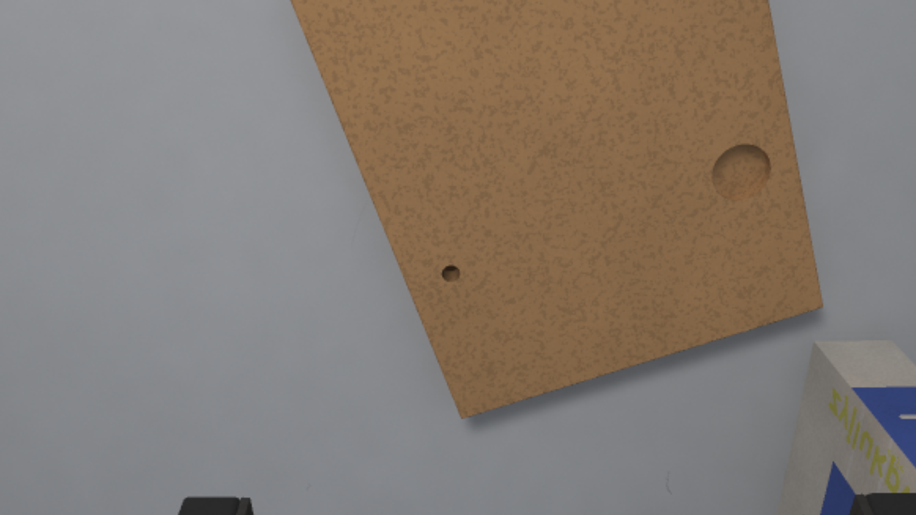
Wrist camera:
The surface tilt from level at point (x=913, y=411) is 90 degrees.
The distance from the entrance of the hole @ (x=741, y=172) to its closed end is 3 mm.
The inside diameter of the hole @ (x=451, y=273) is 4 mm.
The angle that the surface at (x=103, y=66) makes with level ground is 0 degrees.
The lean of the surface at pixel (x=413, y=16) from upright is 90 degrees.
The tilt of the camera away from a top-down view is 24 degrees.
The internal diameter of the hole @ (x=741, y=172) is 14 mm.
